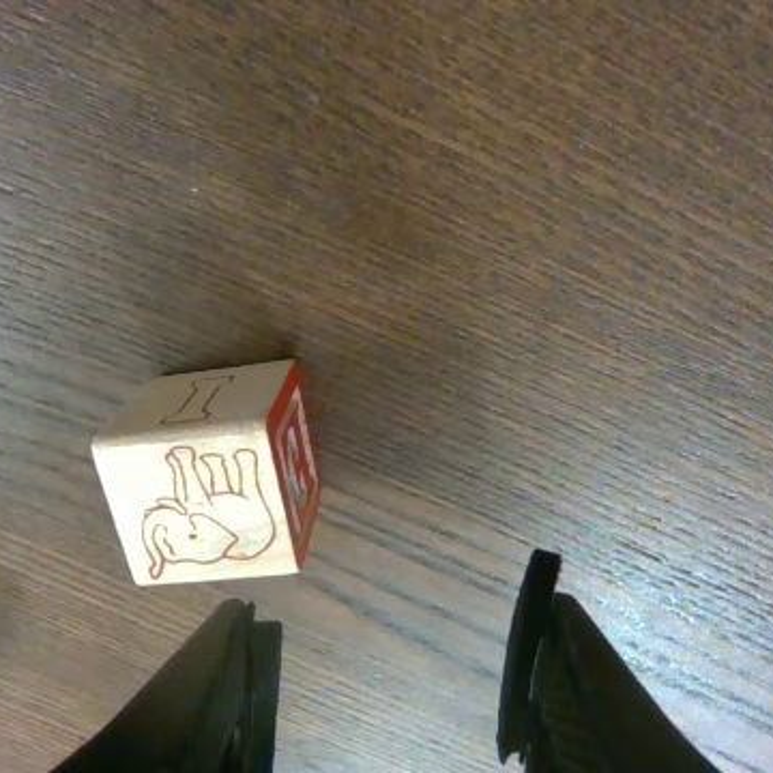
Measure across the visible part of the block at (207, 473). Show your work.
True size ≈ 3.8 cm
Edge pixels: (194, 375), (221, 579)
Size in pixels = √((221 − 194)² + (579 − 375)²) = 206 px
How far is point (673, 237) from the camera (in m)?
0.12
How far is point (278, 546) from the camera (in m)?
0.12
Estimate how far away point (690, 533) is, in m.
0.14
